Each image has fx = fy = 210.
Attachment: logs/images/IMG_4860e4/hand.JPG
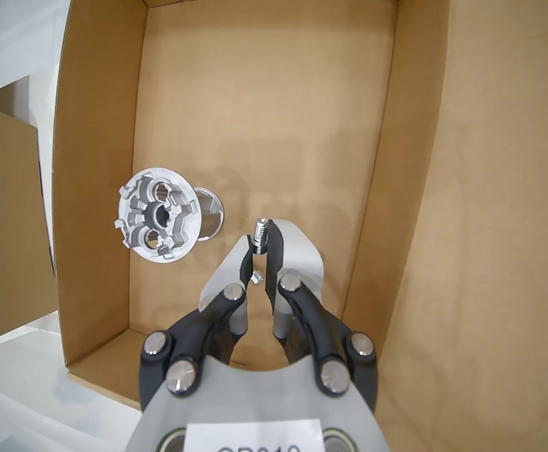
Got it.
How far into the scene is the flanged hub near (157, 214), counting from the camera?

126 millimeters.

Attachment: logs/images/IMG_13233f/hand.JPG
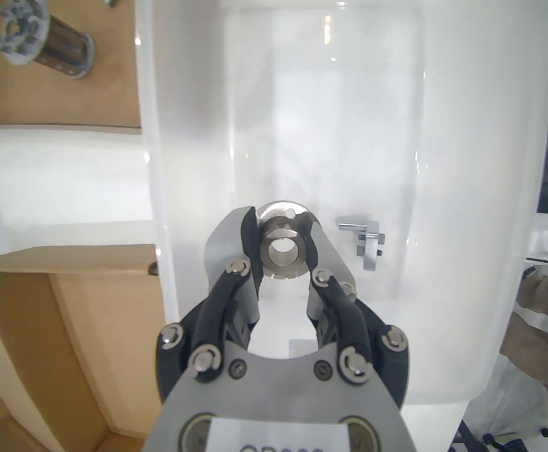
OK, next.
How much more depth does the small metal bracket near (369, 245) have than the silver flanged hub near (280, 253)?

37 millimeters.

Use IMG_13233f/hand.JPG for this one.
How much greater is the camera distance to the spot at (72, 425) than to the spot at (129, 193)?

39 millimeters.

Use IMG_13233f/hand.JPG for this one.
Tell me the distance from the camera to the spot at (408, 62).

159 millimeters.

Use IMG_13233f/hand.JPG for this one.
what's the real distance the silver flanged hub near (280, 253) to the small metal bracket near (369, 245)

87 millimeters.

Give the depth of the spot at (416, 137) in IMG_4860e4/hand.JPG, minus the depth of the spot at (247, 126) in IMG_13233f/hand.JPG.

-83 millimeters.

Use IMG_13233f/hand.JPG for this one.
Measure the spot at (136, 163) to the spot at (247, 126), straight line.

114 millimeters.

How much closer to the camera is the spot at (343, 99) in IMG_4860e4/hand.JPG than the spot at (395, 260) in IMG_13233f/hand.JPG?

52 millimeters.

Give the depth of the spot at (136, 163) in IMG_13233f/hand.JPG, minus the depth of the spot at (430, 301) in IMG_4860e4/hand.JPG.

101 millimeters.

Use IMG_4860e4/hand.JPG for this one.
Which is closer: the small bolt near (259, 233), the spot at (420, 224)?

The spot at (420, 224).

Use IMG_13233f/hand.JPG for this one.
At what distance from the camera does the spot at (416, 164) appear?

176 millimeters.

